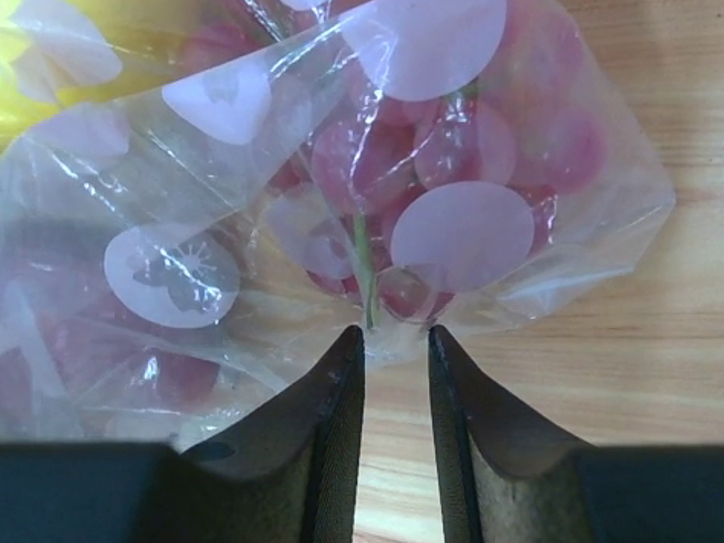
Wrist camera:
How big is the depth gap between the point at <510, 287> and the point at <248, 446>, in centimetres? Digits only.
6.8
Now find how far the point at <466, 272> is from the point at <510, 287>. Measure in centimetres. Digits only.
2.6
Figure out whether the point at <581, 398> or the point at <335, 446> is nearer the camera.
point at <335, 446>
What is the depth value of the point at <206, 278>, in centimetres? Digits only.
13.5
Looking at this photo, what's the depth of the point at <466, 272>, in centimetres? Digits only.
12.1
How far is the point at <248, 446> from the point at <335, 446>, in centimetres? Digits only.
1.4
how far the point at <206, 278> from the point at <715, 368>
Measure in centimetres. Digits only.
12.1
